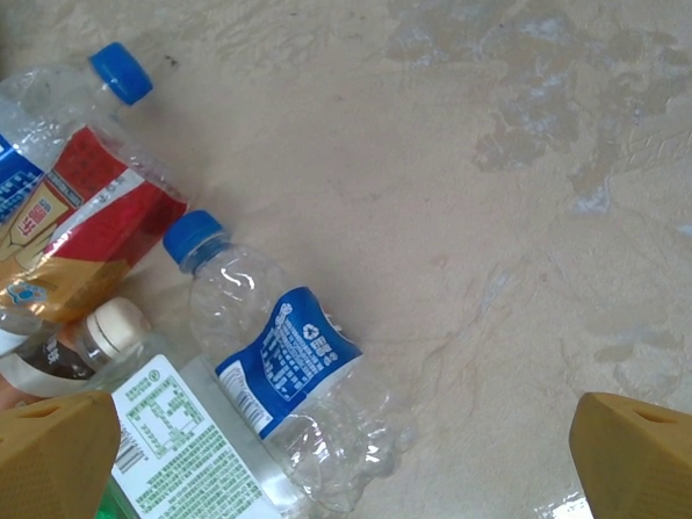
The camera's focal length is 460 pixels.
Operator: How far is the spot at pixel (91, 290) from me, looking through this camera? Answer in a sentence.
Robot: The camera is separated from the spot at pixel (91, 290) by 23.0 cm.
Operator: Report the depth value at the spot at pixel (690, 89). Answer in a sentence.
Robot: Seen from the camera, the spot at pixel (690, 89) lies at a depth of 24.1 cm.
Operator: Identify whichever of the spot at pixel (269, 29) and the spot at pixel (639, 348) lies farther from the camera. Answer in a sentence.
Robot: Out of the spot at pixel (269, 29) and the spot at pixel (639, 348), the one further from the camera is the spot at pixel (269, 29).
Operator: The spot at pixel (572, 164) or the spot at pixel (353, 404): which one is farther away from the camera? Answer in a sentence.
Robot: Between the spot at pixel (572, 164) and the spot at pixel (353, 404), the more distant from the lens is the spot at pixel (572, 164).
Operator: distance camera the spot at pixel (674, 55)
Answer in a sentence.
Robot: The spot at pixel (674, 55) sits 24.5 cm from the camera.
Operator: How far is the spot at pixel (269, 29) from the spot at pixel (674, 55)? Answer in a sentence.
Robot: The straight-line distance between the spot at pixel (269, 29) and the spot at pixel (674, 55) is 22.7 cm.
